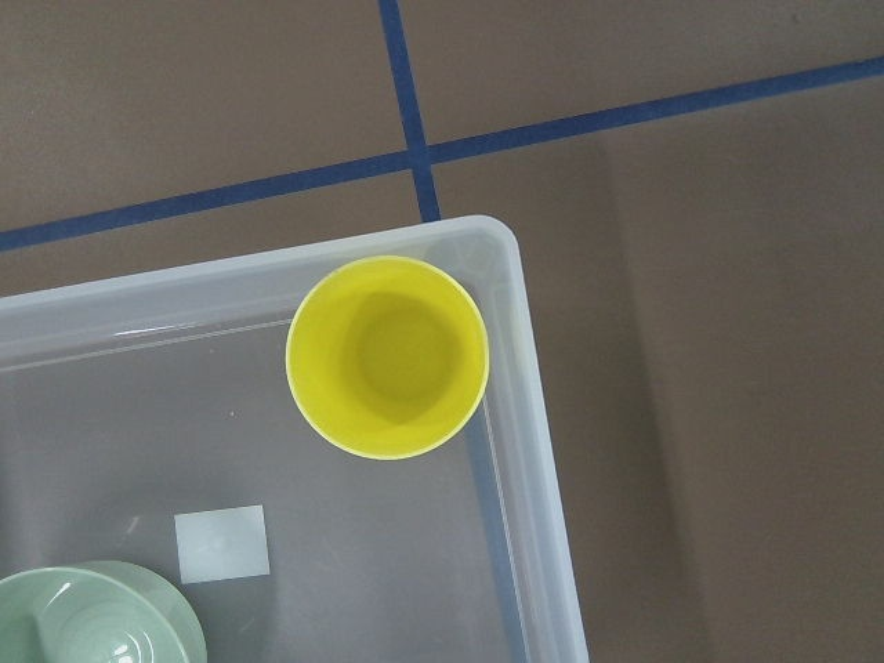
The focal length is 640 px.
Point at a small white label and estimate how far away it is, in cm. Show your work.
Location: (220, 542)
Opposite edges: (178, 550), (267, 539)
Span in pixels = √((267 - 178)² + (550 - 539)²) = 90 px
True span ≈ 4.5 cm
Depth = focal length · true span / span in pixels = 640 · 4.5 / 90 = 32.0 cm
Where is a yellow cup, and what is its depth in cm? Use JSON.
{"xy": [386, 357], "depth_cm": 30.4}
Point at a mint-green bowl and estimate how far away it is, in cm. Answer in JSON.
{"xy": [90, 613], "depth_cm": 31.7}
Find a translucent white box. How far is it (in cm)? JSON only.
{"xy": [539, 456], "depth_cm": 29.2}
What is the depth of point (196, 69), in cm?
33.1
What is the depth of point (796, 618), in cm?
31.9
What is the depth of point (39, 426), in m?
0.32
